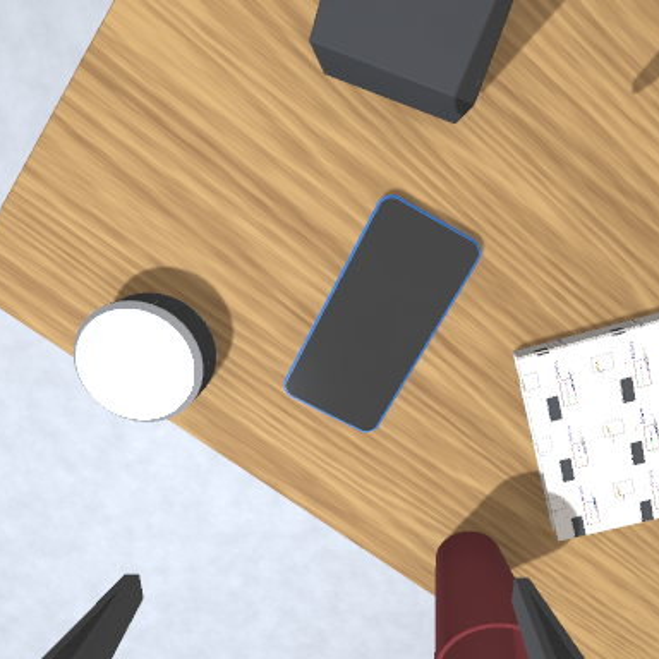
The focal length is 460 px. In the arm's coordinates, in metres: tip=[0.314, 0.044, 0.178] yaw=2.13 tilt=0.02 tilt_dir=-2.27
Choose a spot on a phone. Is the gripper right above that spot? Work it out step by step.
Phone: at (381, 313)
Spot straight below the gripper: (364, 318)
Error right in the picture ≈ 0.012 m
Error up in the picture ≈ 0.003 m
Picture right, in the arm's axes = (cos(yaw), sin(yaw)) = (cos(2.13), sin(2.13)) = (-0.531, 0.848)
Picture up, in the arm's axes = (-sin(yaw), cos(yaw)) = (-0.848, -0.531)
Move = error right * picture right + error up * picture up = 0.012 * (-0.531, 0.848) + 0.003 * (-0.848, -0.531) = (-0.009, 0.009) m
New position = tip + move = (0.314, 0.044) + (-0.009, 0.009) = (0.305, 0.053) m
Distance to move = sqrt((-0.009)^2 + 0.009^2) = 0.013 m
Lined up (within 0.02 m)? 0.013 < 0.02, so yes
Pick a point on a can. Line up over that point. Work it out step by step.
Can: at (145, 356)
Spot straight below the gripper: (364, 318)
Error right in the picture ≈ -0.141 m
Error up in the picture ≈ -0.019 m
Picture right, in the arm's axes = (cos(yaw), sin(yaw)) = (cos(2.13), sin(2.13)) = (-0.531, 0.848)
Picture up, in the arm's axes = (-sin(yaw), cos(yaw)) = (-0.848, -0.531)
Move = error right * picture right + error up * picture up = -0.141 * (-0.531, 0.848) + (-0.019) * (-0.848, -0.531) = (0.091, -0.109) m
New position = tip + move = (0.314, 0.044) + (0.091, -0.109) = (0.405, -0.065) m
Distance to move = sqrt(0.091^2 + (-0.109)^2) = 0.142 m
Already lined up (within 0.02 m)? 0.142 >= 0.02, so no
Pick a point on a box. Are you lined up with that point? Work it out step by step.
Box: at (411, 48)
Spot straight below the gripper: (364, 318)
Error right in the picture ≈ 0.025 m
Error up in the picture ≈ 0.149 m
Picture right, in the arm's axes = (cos(yaw), sin(yaw)) = (cos(2.13), sin(2.13)) = (-0.531, 0.848)
Picture up, in the arm's axes = (-sin(yaw), cos(yaw)) = (-0.848, -0.531)
Move = error right * picture right + error up * picture up = 0.025 * (-0.531, 0.848) + 0.149 * (-0.848, -0.531) = (-0.140, -0.058) m
New position = tip + move = (0.314, 0.044) + (-0.140, -0.058) = (0.174, -0.014) m
Distance to move = sqrt((-0.140)^2 + (-0.058)^2) = 0.152 m
Lined up (within 0.02 m)? 0.152 >= 0.02, so no
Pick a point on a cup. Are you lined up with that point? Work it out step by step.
Cup: at (474, 601)
Spot straight below the gripper: (364, 318)
Error right in the picture ≈ 0.074 m
Error up in the picture ≈ -0.172 m
Picture right, in the arm's axes = (cos(yaw), sin(yaw)) = (cos(2.13), sin(2.13)) = (-0.531, 0.848)
Picture up, in the arm's axes = (-sin(yaw), cos(yaw)) = (-0.848, -0.531)
Move = error right * picture right + error up * picture up = 0.074 * (-0.531, 0.848) + (-0.172) * (-0.848, -0.531) = (0.107, 0.154) m
New position = tip + move = (0.314, 0.044) + (0.107, 0.154) = (0.421, 0.198) m
Distance to move = sqrt(0.107^2 + 0.154^2) = 0.188 m
Lined up (within 0.02 m)? 0.188 >= 0.02, so no
